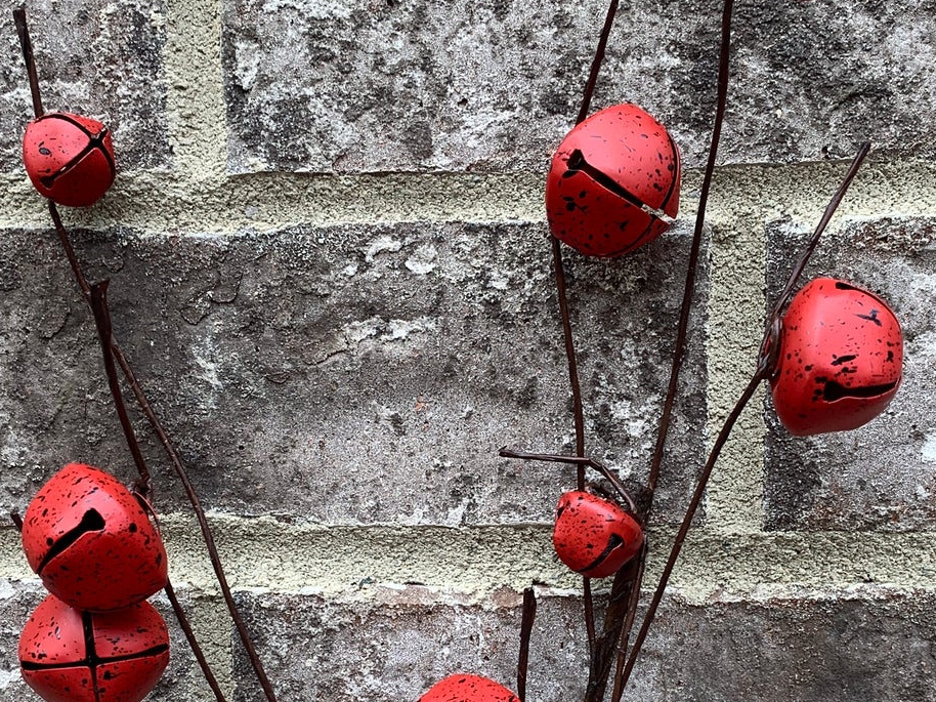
Tell me if the red jingle bell located at (835,360) would slide into a 50 millimetres opening without touching the sides. Answer: yes
